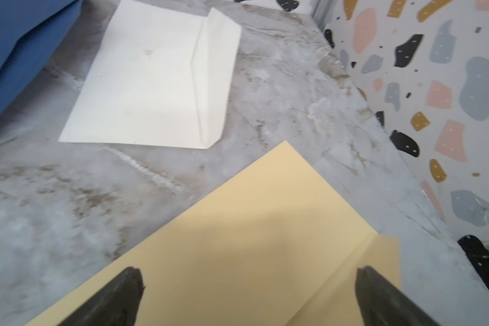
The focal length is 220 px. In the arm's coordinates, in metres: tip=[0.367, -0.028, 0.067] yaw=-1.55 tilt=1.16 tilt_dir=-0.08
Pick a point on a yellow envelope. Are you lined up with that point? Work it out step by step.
Yellow envelope: at (249, 266)
Where the gripper would land, going straight down: (232, 297)
Error right in the image: about 0.011 m
Error up in the image: about 0.018 m
Image right, in the arm's axes = (cos(yaw), sin(yaw)) = (cos(-1.55), sin(-1.55)) = (0.021, -1.000)
Image up, in the arm's axes = (-sin(yaw), cos(yaw)) = (1.000, 0.021)
Move = error right * image right + error up * image up = 0.011 * (0.021, -1.000) + 0.018 * (1.000, 0.021) = (0.018, -0.011) m
Target = tip + move = (0.367, -0.028) + (0.018, -0.011) = (0.385, -0.039) m
Length of the move = sqrt(0.018^2 + (-0.011)^2) = 0.021 m
Lined up (within 0.02 m)? 0.021 >= 0.02, so no
